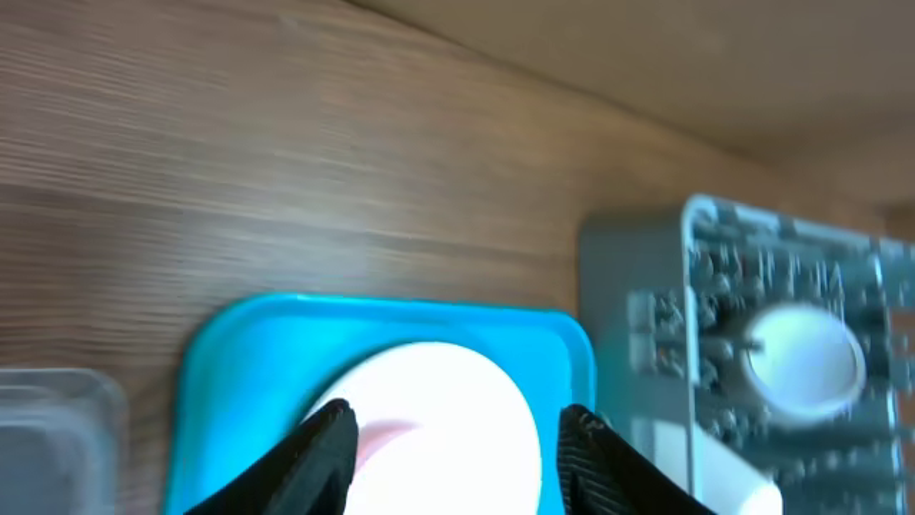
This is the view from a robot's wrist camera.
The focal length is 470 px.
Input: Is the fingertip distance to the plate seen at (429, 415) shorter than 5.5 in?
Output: Nope.
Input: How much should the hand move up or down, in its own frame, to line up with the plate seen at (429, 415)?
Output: Down: 6.6 in.
